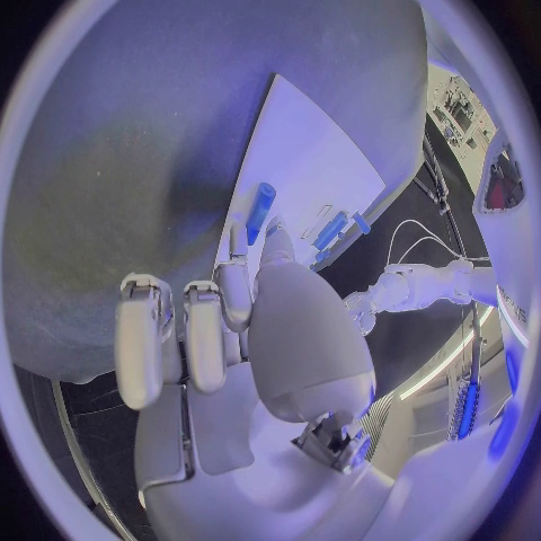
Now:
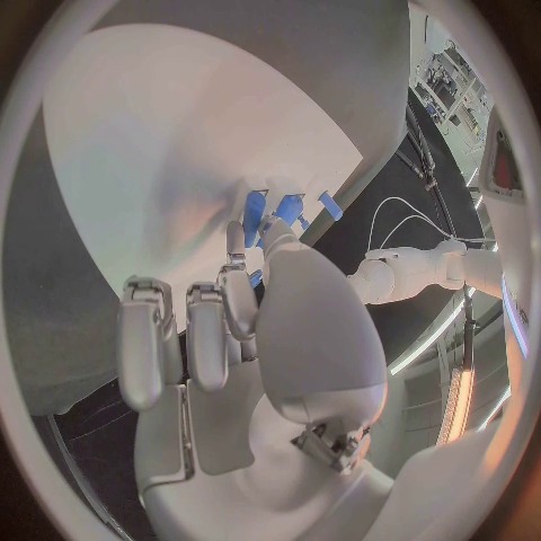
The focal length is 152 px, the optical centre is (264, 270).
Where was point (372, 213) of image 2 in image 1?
[391, 233]
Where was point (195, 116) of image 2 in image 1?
[314, 158]
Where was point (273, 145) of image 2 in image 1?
[337, 178]
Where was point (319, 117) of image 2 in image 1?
[363, 162]
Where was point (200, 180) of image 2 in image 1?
[302, 192]
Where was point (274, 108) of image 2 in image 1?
[344, 158]
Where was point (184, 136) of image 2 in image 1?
[307, 167]
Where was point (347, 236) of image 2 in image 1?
[368, 253]
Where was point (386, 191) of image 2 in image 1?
[404, 213]
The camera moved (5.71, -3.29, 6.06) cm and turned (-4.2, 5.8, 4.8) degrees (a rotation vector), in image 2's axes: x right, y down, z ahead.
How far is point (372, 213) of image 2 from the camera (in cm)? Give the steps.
Same point in image 1: (391, 233)
Lens distortion: too large to triangulate
Depth ≈ 56.5 cm
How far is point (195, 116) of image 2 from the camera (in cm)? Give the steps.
Same point in image 1: (314, 158)
Lens distortion: too large to triangulate
Depth ≈ 5.2 cm
